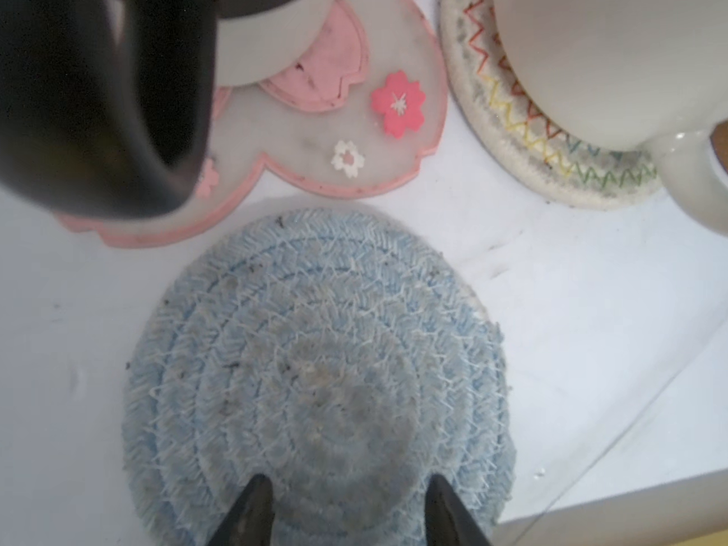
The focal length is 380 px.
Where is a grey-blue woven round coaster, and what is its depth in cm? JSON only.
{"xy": [318, 362], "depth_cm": 10.1}
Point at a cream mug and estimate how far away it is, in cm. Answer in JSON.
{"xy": [647, 47], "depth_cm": 8.5}
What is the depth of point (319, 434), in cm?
10.0
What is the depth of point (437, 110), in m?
0.12
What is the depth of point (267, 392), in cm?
9.8
